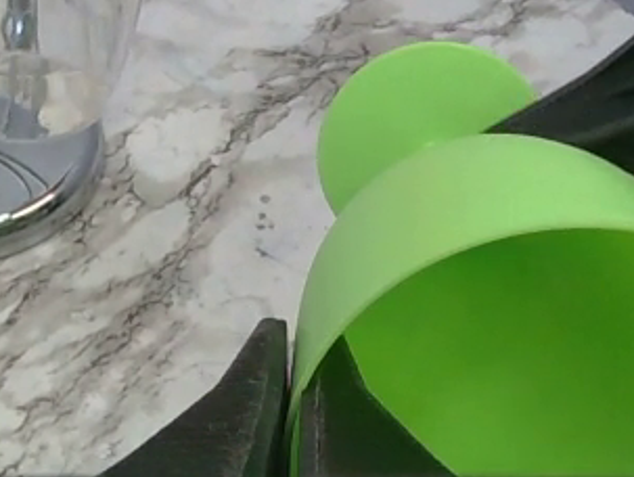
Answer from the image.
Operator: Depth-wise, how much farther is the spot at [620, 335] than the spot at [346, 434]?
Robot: 6.8 cm.
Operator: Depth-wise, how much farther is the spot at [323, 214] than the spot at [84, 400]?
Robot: 9.0 cm.
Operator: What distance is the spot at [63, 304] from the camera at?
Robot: 40.0 cm.
